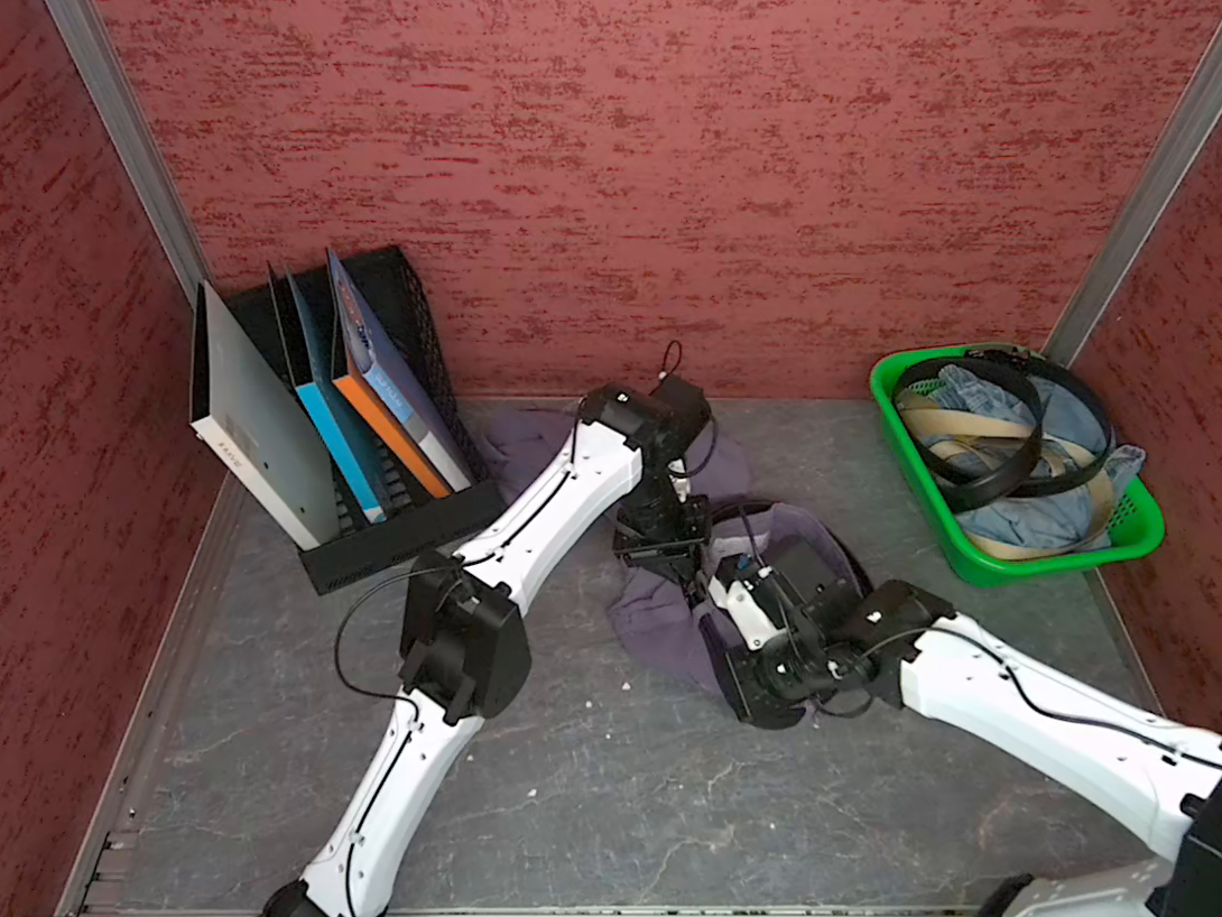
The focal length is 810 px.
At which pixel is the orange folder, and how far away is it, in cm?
(376, 422), 89.4 cm
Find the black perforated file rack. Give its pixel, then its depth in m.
(380, 437), 0.914 m
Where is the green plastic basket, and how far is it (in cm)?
(1014, 470), 97.7 cm
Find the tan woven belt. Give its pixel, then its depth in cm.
(923, 410), 114.3 cm
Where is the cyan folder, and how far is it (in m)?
(312, 373), 0.822 m
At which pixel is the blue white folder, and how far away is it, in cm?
(398, 371), 110.0 cm
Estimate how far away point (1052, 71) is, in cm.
88.3
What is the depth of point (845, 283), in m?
1.105
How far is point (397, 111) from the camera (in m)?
0.918
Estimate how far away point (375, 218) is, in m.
1.023
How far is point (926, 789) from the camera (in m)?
0.875
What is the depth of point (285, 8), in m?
0.834
